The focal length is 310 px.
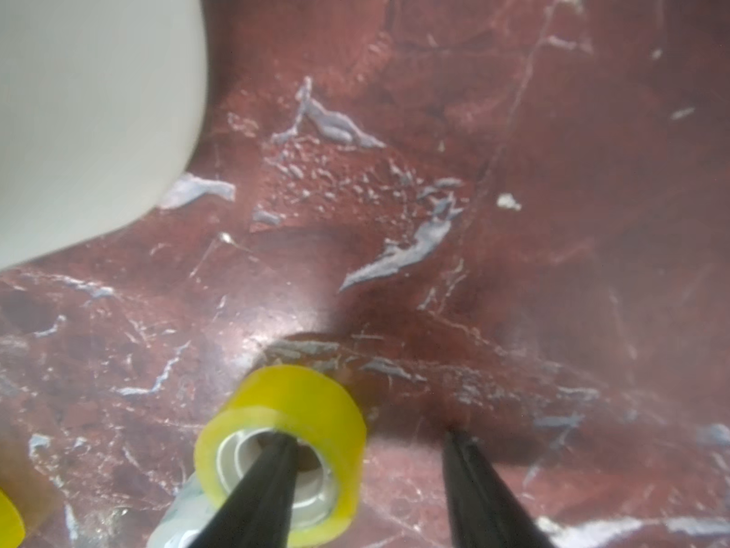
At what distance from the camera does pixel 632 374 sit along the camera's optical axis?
8.3 cm

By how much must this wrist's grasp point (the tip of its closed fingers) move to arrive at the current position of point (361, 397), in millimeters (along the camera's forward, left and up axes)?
(1, 3, 13)

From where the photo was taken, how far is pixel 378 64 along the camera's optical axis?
0.228 feet

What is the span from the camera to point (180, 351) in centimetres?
10.1

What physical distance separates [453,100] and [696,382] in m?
0.09

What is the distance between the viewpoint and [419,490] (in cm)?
10.5

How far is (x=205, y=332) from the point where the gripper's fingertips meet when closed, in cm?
6.1

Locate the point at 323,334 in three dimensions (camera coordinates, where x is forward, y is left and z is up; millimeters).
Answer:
(92, 12, -17)

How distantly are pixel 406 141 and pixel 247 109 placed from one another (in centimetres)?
4.0

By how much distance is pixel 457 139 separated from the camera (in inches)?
2.84

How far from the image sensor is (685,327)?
0.255 ft

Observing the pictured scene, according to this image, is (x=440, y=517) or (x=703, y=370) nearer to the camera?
(x=703, y=370)

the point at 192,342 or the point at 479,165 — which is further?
the point at 192,342

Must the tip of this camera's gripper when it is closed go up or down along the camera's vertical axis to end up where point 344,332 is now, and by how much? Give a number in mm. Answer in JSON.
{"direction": "up", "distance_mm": 33}

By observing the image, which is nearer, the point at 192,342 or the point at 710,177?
the point at 710,177

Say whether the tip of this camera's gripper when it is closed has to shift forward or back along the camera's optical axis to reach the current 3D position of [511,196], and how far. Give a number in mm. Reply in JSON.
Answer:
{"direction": "back", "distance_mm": 22}

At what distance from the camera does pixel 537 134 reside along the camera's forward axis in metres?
0.07

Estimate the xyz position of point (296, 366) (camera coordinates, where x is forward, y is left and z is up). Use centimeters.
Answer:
(9.6, 2.1, -2.7)

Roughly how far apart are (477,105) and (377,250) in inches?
1.56

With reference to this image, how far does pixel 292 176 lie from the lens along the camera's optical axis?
0.08 metres

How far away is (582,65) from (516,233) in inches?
1.38

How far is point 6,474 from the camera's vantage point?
0.13 m

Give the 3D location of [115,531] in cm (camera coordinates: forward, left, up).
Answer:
(13.5, 10.8, -10.4)

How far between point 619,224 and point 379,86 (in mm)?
65

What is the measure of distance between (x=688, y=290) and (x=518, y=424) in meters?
0.05
